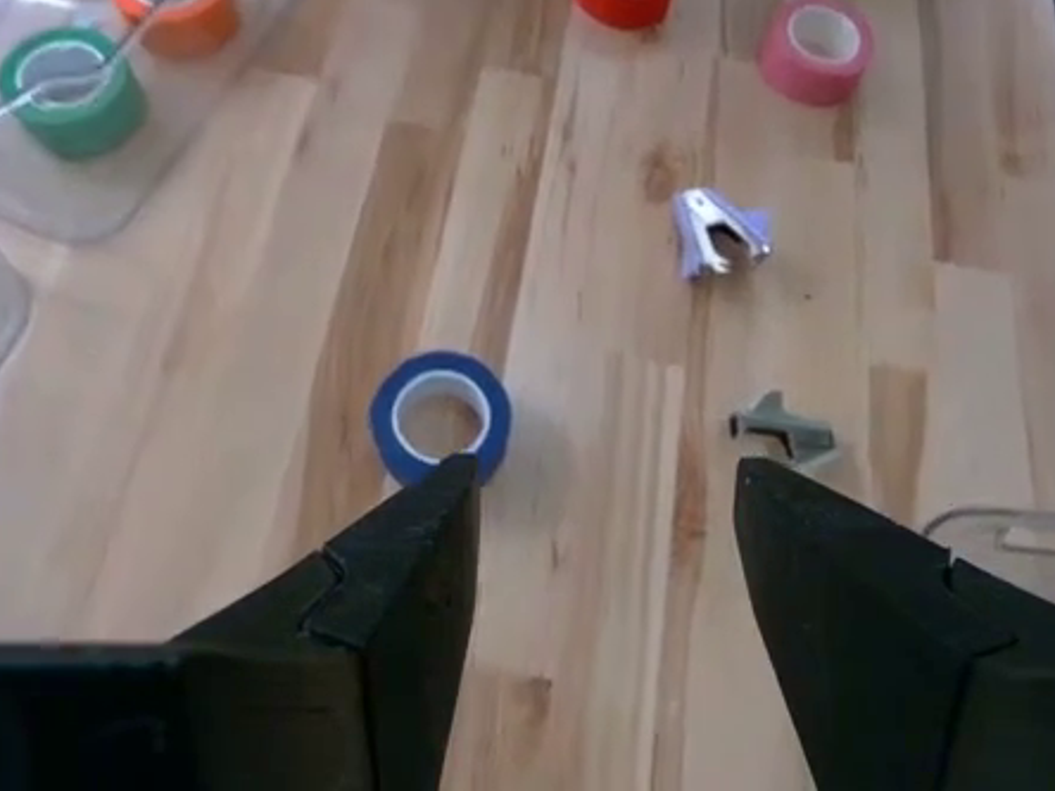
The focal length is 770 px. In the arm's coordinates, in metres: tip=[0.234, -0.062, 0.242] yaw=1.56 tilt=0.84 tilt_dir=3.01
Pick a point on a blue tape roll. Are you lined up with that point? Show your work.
Blue tape roll: pixel (436, 374)
Spot straight below the gripper: (489, 681)
Offset right in the picture ≈ -0.030 m
Offset up in the picture ≈ 0.124 m
Picture right, in the arm's axes = (cos(yaw), sin(yaw)) = (cos(1.56), sin(1.56)) = (0.011, 1.000)
Picture up, in the arm's axes = (-sin(yaw), cos(yaw)) = (-1.000, 0.011)
Move = offset right × picture right + offset up × picture up = -0.030 × (0.011, 1.000) + 0.124 × (-1.000, 0.011) = (-0.124, -0.029) m
New position = tip + move = (0.234, -0.062) + (-0.124, -0.029) = (0.110, -0.091) m
Length of the move = √((-0.124)² + (-0.029)²) = 0.127 m
Lined up (within 0.02 m)? 0.127 ≥ 0.02, so no
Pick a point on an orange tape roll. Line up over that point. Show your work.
Orange tape roll: pixel (193, 22)
Spot straight below the gripper: (489, 681)
Offset right in the picture ≈ -0.173 m
Offset up in the picture ≈ 0.323 m
Picture right, in the arm's axes = (cos(yaw), sin(yaw)) = (cos(1.56), sin(1.56)) = (0.011, 1.000)
Picture up, in the arm's axes = (-sin(yaw), cos(yaw)) = (-1.000, 0.011)
Move = offset right × picture right + offset up × picture up = -0.173 × (0.011, 1.000) + 0.323 × (-1.000, 0.011) = (-0.325, -0.169) m
New position = tip + move = (0.234, -0.062) + (-0.325, -0.169) = (-0.091, -0.231) m
Length of the move = √((-0.325)² + (-0.169)²) = 0.366 m
Lined up to begin with (within 0.02 m)? 0.366 ≥ 0.02, so no
